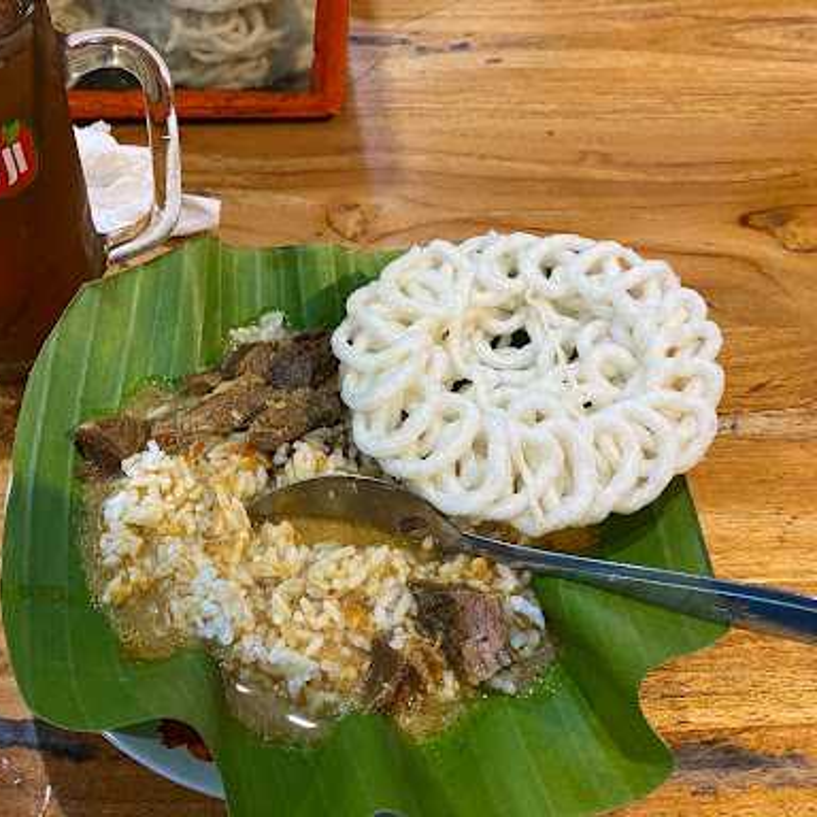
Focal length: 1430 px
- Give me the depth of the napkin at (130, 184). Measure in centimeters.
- 70.3 cm
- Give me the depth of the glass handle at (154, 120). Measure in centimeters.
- 62.3 cm
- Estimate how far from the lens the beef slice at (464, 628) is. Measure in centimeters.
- 50.8 cm
